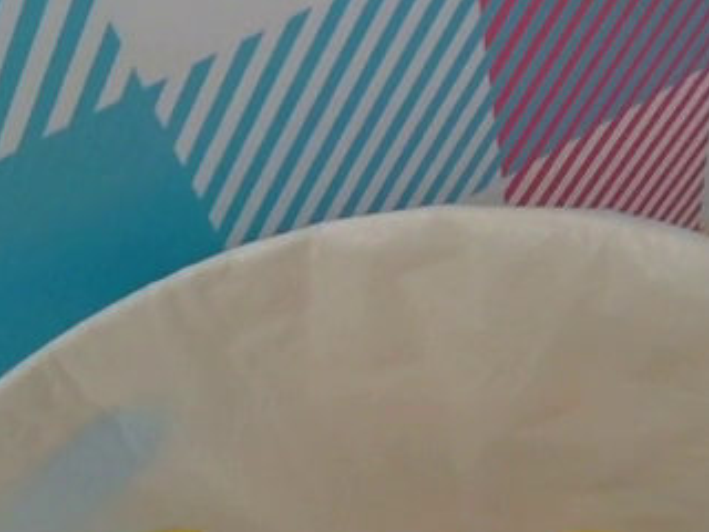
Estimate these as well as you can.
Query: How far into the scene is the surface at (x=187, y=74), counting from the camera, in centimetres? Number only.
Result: 19.8
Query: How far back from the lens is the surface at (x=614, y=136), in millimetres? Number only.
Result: 287
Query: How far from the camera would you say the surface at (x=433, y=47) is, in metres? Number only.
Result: 0.226
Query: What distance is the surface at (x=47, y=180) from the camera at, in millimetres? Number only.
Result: 199
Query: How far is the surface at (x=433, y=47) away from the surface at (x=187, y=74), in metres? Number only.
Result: 0.067
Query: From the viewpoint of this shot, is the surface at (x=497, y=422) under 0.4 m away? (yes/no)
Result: yes
